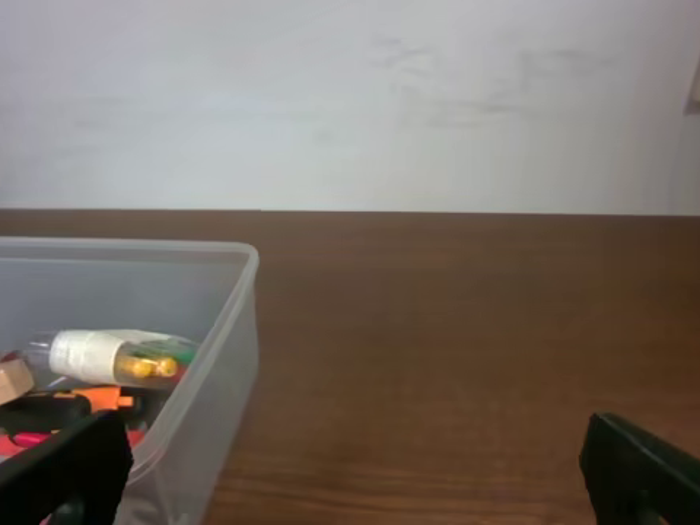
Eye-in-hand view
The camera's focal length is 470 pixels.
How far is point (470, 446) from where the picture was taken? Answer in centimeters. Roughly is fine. Point (470, 446) sits about 30 centimeters away.
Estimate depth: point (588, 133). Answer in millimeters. Depth: 557 millimeters.
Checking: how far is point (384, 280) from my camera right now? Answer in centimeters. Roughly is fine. The camera is 48 centimeters from point (384, 280).
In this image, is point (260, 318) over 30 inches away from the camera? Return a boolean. False
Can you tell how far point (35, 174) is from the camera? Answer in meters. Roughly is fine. Roughly 0.64 meters from the viewpoint.
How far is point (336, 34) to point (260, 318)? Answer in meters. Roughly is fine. Estimated: 0.33 meters.
